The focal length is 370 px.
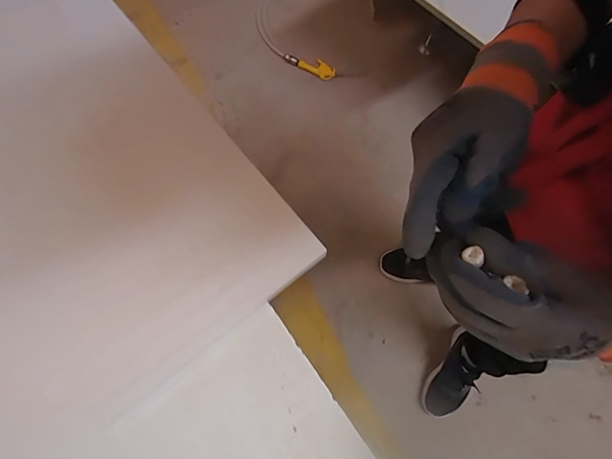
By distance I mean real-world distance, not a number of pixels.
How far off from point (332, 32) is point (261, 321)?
4.505 ft

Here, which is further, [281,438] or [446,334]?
[446,334]

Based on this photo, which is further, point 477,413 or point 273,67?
point 273,67

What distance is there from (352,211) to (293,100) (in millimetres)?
467

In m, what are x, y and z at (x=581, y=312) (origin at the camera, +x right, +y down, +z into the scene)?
(0.163, 0.049, 0.221)

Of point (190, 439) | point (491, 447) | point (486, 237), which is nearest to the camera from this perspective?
point (486, 237)

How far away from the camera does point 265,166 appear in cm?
122.4

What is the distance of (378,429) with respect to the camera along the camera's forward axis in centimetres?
94.2

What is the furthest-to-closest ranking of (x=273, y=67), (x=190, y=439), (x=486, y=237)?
(x=273, y=67) → (x=190, y=439) → (x=486, y=237)

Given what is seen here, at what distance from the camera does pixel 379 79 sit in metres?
1.340

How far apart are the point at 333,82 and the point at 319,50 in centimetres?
15.9

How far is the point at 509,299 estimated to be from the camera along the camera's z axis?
0.725 feet

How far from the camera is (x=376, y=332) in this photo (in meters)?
1.031

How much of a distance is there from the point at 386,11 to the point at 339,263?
999 millimetres

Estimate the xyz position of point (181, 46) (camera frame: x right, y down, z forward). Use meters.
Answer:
(-0.448, -0.661, 1.348)

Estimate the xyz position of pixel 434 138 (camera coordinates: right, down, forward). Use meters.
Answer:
(0.088, -0.063, 0.258)

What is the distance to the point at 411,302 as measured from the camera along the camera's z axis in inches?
42.00

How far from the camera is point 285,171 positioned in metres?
1.225

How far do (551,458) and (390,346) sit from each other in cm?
45.6

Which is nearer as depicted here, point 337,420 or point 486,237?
point 486,237

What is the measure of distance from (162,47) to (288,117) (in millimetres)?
512

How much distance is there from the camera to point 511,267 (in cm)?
23.2

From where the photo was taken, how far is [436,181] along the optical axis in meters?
0.256
